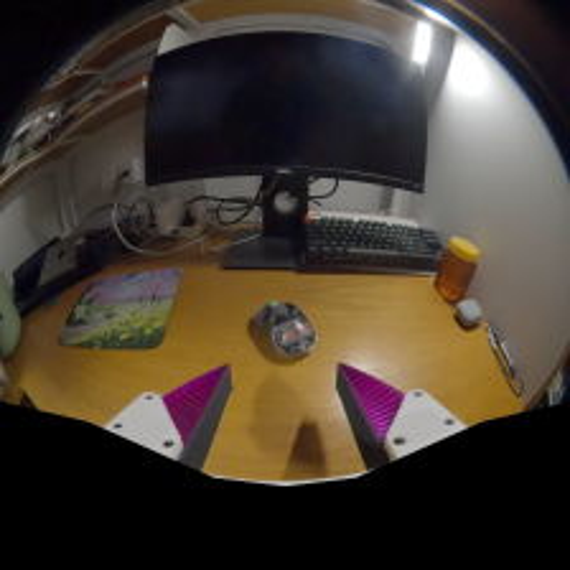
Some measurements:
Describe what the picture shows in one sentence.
An open gripper with magenta-and-black fingers faces a desk with a monitor, a keyboard, a mouse, a colourful mouse pad and an orange container with a yellow lid.

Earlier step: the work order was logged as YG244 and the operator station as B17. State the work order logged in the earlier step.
Work order YG244

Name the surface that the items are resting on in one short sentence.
The items are resting on a wooden desk.

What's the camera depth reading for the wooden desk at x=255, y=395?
0.227 m

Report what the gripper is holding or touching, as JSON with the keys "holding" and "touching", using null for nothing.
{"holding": null, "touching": null}

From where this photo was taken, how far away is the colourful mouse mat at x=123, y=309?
0.318 m

